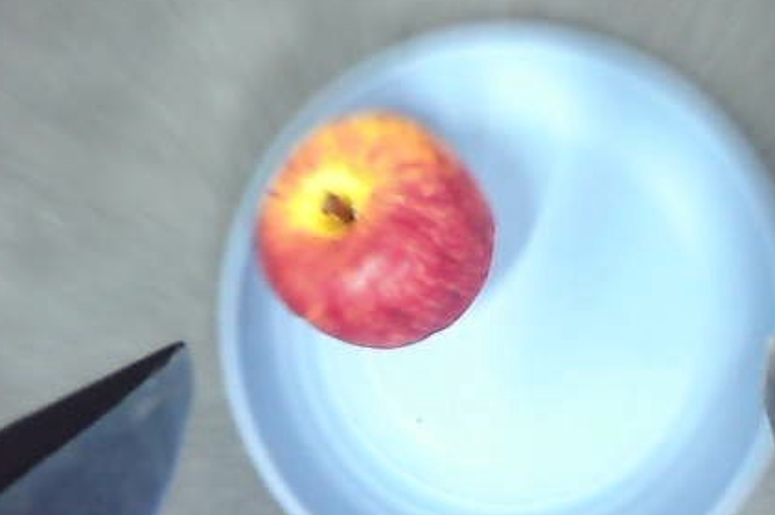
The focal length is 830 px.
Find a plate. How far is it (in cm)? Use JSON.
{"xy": [567, 438], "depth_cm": 30.9}
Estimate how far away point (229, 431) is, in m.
0.308
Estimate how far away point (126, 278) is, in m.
0.313
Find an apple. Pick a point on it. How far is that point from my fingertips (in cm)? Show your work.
Where the fingertips would meet: at (488, 365), depth ≈ 13.4 cm
Apple: at (374, 240), depth ≈ 24.9 cm
Forward = object depth - fingertip depth = 24.9 - 13.4 = 11.5 cm
Right of the fingertips ≈ -3.4 cm
Down from the fingertips ≈ -1.5 cm
Total distance = √(forward² + right² + down²) = √(11.5² + (-3.4)² + (-1.5)²) = 12.1 cm
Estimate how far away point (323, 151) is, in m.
0.261
